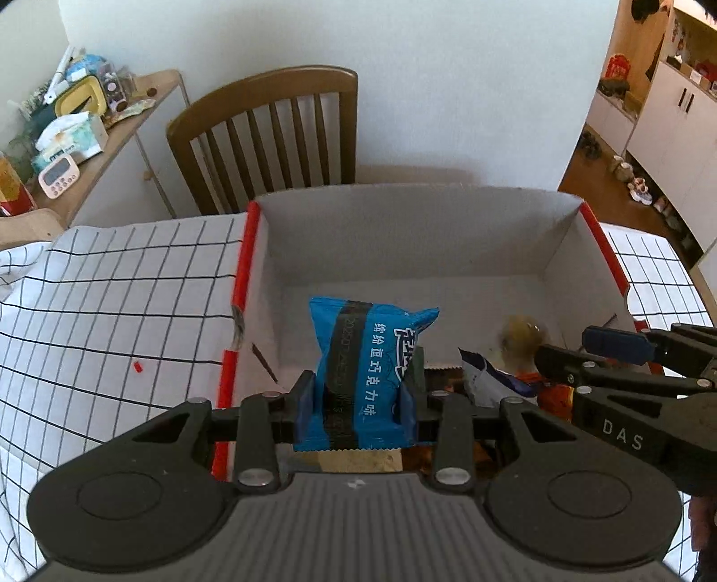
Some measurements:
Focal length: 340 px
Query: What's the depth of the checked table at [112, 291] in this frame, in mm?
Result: roughly 321 millimeters
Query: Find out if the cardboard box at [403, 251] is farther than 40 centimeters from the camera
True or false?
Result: false
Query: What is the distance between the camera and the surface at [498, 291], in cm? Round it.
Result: roughly 31 centimeters
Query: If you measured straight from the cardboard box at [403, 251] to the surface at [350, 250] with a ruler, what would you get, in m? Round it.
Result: roughly 0.05 meters
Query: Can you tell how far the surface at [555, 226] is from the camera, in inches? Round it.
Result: roughly 10 inches
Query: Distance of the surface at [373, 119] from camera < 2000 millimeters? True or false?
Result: true
